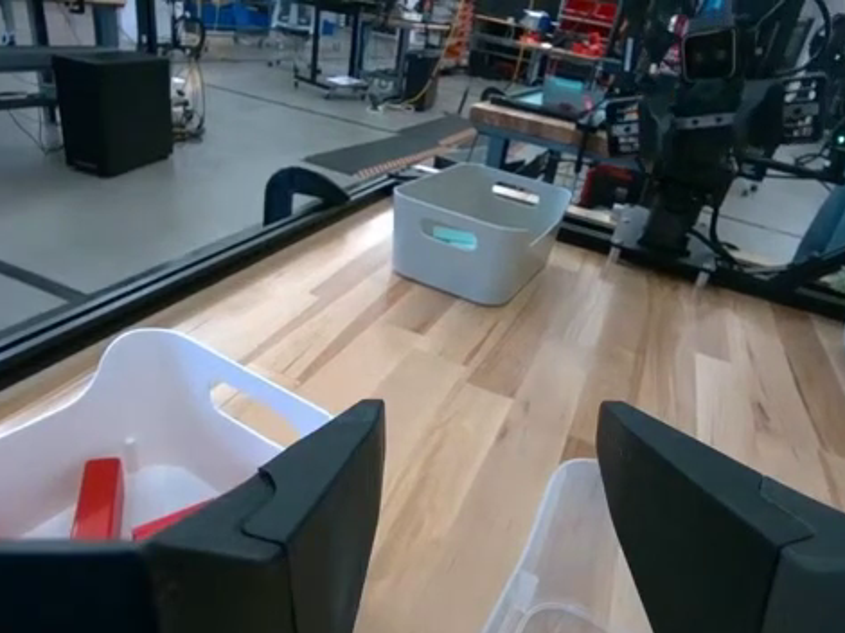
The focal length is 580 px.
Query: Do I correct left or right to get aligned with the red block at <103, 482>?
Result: left
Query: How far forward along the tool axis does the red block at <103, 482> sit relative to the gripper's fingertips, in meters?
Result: 0.127 meters
